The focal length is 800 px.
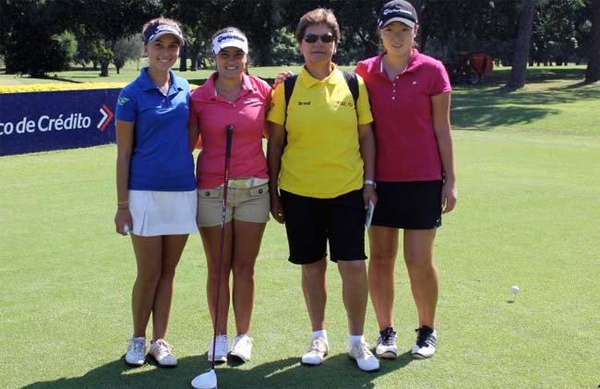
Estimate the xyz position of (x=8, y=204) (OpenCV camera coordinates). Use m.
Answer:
(-3.76, 0.13, 10.31)

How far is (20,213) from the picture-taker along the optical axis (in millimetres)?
9648

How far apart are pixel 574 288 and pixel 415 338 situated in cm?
187

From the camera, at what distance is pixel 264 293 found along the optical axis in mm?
6156

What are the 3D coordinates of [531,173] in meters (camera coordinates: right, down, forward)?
(3.84, -0.35, 13.27)

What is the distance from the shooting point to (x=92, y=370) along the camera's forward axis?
14.9 ft

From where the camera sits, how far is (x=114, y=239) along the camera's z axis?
827cm

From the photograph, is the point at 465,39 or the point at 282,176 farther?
the point at 465,39

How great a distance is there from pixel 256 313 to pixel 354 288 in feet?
4.00

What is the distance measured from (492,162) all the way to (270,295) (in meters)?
9.51

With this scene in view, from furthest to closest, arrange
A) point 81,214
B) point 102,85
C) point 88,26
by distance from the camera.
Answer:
point 88,26 → point 102,85 → point 81,214

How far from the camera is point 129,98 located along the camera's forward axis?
4367 millimetres

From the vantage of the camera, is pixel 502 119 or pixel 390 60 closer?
pixel 390 60

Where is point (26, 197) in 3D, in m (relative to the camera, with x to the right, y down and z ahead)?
(-3.70, 0.04, 10.80)

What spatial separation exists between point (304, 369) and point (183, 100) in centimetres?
168

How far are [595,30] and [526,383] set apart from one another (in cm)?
3657

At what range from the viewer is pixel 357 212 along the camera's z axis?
15.0 ft

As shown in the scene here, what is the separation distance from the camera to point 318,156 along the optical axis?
445cm

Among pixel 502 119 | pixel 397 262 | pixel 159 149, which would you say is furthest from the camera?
pixel 502 119

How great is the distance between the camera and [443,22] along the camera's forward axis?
44.8 m

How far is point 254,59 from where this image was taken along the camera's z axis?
64.1 metres

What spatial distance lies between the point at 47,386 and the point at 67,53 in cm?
4527

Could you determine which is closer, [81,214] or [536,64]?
[81,214]
